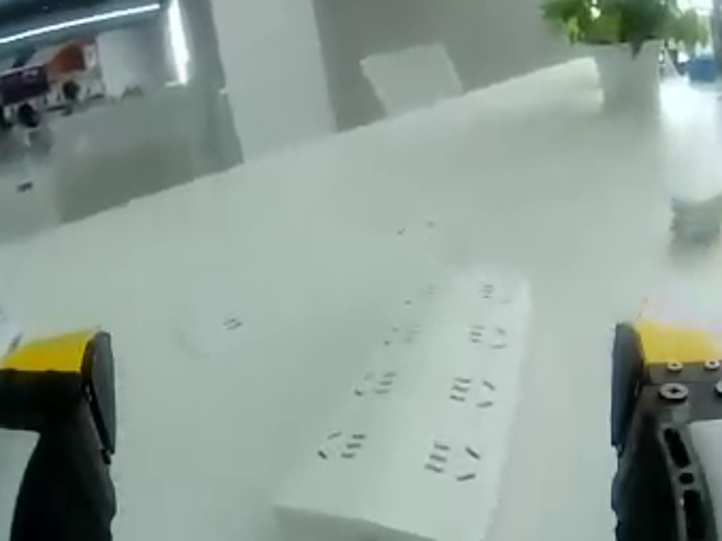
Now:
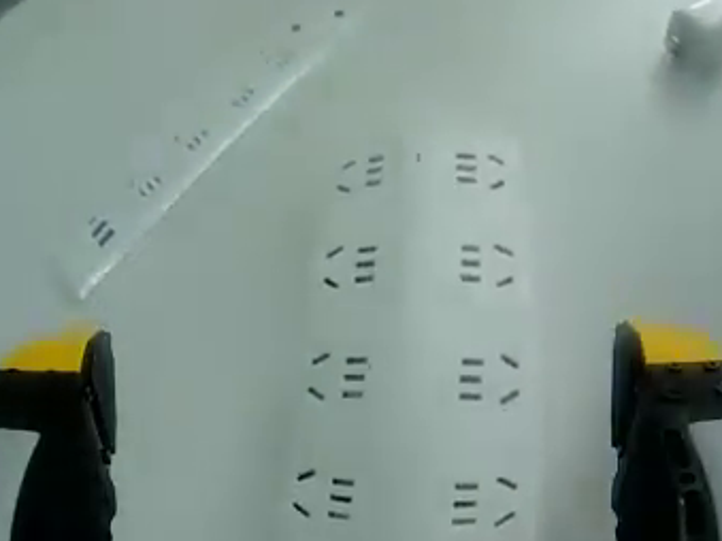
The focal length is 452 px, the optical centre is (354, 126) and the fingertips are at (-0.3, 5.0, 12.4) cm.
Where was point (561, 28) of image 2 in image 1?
[597, 227]
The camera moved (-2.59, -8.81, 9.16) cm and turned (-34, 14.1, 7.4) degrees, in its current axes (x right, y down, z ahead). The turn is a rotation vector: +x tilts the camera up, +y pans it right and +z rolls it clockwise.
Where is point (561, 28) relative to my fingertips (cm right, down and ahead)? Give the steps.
In image 1: (597, 227)
Lens distortion: too large to triangulate
Estimated depth ≈ 28.8 cm
Right of the camera ≈ 14.5 cm
Down from the camera ≈ -6.9 cm
From the fingertips = (right, down, depth) - fingertips = (14.5, -6.9, 28.8) - (-0.3, 5.0, 12.4) = (14.8, -11.9, 16.4) cm
Is that point where the fingertips would close? no
